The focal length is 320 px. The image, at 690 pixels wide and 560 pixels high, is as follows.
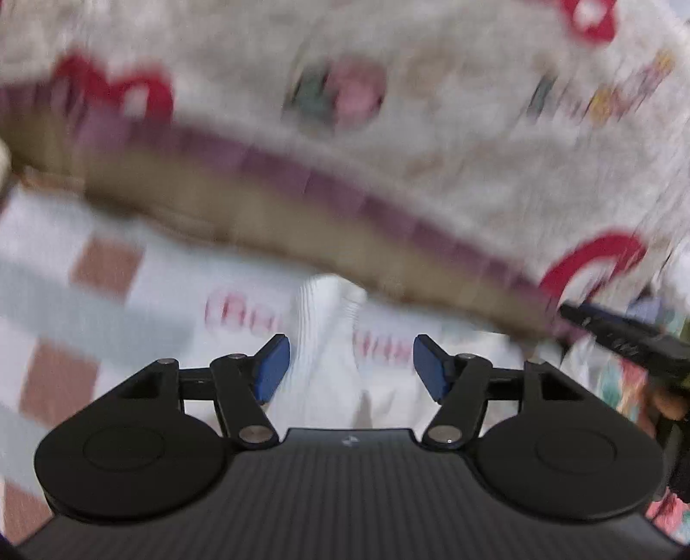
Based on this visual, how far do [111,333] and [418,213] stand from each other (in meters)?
0.33

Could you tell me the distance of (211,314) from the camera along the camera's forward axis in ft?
0.96

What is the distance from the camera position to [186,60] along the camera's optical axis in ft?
0.69

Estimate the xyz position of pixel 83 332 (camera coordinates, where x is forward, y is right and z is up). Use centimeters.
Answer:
(20.9, -23.5, -5.7)

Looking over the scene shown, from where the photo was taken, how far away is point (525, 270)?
1.295ft

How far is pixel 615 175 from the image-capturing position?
28.3 centimetres

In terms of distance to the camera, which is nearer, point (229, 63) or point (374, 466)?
point (374, 466)

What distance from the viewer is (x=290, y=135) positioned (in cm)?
27.5

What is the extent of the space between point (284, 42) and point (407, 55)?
101mm

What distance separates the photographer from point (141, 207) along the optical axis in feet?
1.06

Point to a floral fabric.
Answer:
[625,388]

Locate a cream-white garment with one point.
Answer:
(332, 340)

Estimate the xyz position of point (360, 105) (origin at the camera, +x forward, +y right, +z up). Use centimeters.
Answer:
(25.4, 1.0, 14.1)

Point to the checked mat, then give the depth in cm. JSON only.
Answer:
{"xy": [86, 302], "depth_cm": 22.6}

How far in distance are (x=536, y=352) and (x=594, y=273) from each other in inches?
8.28

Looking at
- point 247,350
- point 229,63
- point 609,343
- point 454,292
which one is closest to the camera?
point 609,343

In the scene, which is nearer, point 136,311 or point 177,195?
point 136,311

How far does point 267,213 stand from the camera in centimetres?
34.6

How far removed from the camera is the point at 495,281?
16.43 inches

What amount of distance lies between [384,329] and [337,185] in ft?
0.59
